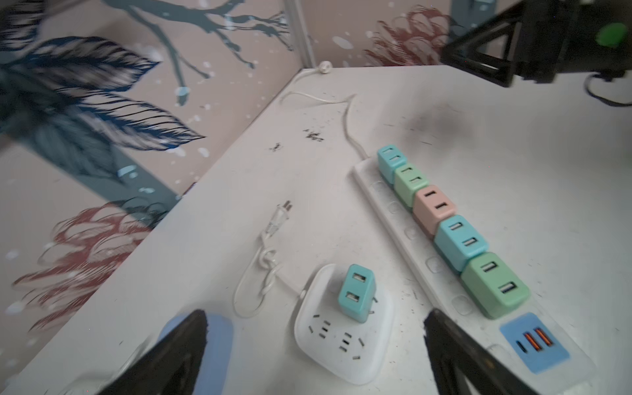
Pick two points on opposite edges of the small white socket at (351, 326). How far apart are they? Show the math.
Actual size ≈ 10.9 cm
Edge pixels: (300, 309), (389, 339)
Apparent size = √((389 − 300)² + (339 − 309)²) = 94 px
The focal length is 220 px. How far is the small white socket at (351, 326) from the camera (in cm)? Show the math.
Distance = focal length × actual size / apparent size = 220 × 10.9 / 94 = 25.5 cm
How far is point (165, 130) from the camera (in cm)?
48.6
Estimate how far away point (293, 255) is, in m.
0.34
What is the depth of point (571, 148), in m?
0.32
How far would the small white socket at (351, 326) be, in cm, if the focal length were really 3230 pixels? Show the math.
Distance = focal length × actual size / apparent size = 3230 × 10.9 / 94 = 374.5 cm
